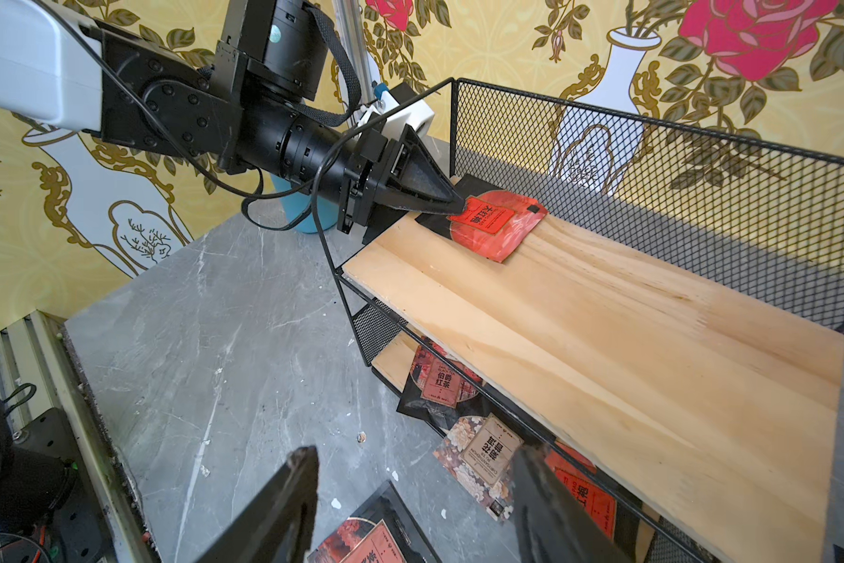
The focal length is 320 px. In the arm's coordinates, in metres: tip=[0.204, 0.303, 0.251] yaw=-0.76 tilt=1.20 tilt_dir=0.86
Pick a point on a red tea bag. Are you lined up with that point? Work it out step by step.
Red tea bag: pixel (493, 226)
Where the gripper would land if it went straight down: (440, 548)
Gap right in the picture ≈ 0.061 m
Gap up in the picture ≈ 0.182 m
Picture right, in the arm's axes = (cos(yaw), sin(yaw)) = (cos(-0.76), sin(-0.76)) = (0.725, -0.689)
Picture up, in the arm's axes = (-sin(yaw), cos(yaw)) = (0.689, 0.725)
Move = gap right × picture right + gap up × picture up = 0.061 × (0.725, -0.689) + 0.182 × (0.689, 0.725) = (0.170, 0.090) m
Goal = tip + move = (0.204, 0.303) + (0.170, 0.090) = (0.374, 0.393) m
Distance to move = √(0.170² + 0.090²) = 0.192 m
Lined up (within 0.02 m)? 0.192 ≥ 0.02, so no
